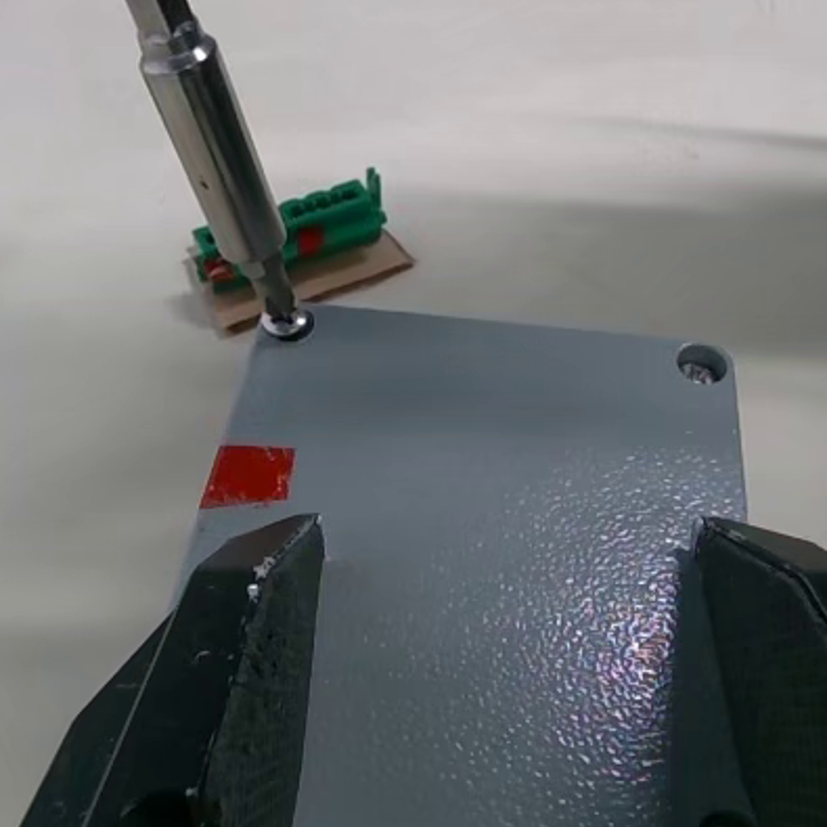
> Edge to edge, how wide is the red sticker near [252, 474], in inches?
Maybe 0.4 inches.
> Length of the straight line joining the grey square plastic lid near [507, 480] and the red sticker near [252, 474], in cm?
It comes to 3.4 centimeters.
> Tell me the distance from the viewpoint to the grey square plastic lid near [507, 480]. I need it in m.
Its depth is about 0.109 meters.
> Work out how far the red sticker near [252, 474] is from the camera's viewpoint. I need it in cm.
It's roughly 11.1 centimeters from the lens.
